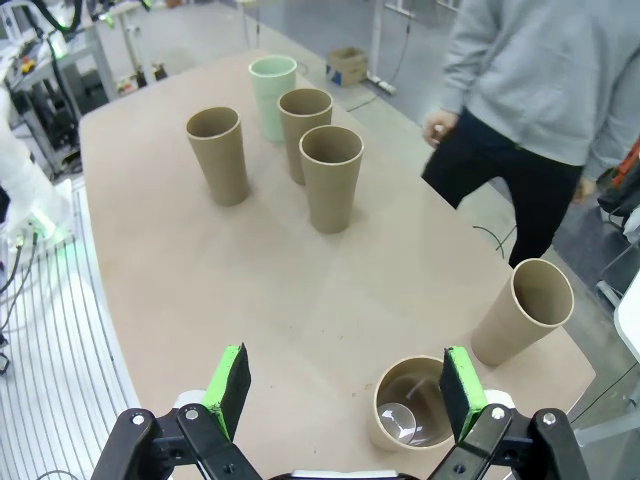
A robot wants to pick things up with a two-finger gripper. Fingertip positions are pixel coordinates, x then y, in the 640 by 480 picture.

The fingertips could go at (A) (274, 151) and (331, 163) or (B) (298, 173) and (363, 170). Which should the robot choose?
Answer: B

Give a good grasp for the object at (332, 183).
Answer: [[302, 178], [364, 170]]

